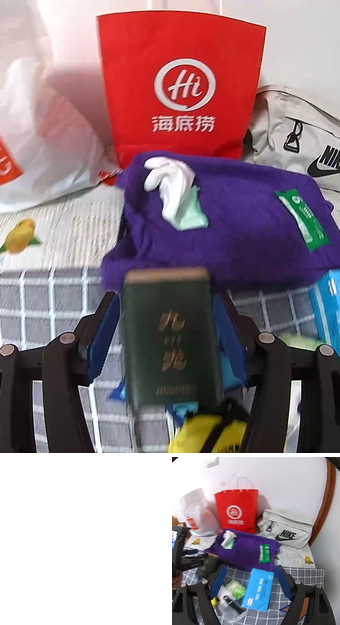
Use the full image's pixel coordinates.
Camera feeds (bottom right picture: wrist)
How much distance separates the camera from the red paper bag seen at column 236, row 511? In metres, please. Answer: Around 0.400 metres.
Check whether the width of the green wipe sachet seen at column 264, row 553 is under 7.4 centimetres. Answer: yes
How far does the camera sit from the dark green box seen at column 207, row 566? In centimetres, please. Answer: 28.6 centimetres, roughly.
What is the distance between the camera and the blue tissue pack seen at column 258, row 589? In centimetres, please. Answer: Roughly 24.2 centimetres from the viewpoint.
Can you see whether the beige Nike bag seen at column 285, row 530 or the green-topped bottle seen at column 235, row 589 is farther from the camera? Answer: It would be the beige Nike bag.
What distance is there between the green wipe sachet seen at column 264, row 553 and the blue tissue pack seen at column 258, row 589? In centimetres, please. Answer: About 19.9 centimetres apart.
